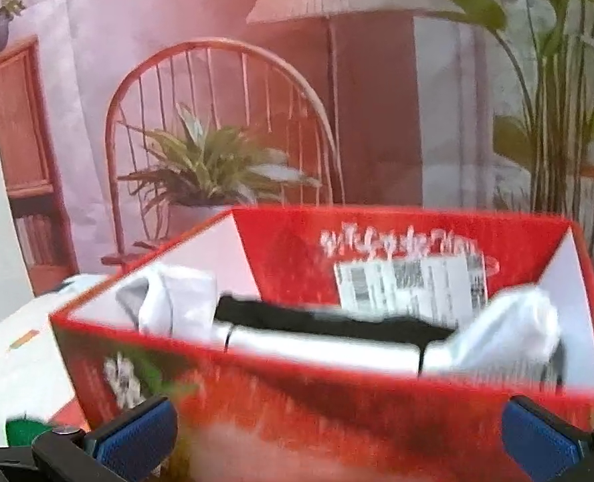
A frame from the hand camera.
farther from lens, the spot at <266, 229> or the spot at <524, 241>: the spot at <266, 229>
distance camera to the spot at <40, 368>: 19 inches
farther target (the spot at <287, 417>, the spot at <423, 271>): the spot at <423, 271>
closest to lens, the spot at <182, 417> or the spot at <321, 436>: the spot at <321, 436>
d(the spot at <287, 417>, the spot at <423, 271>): 9 inches
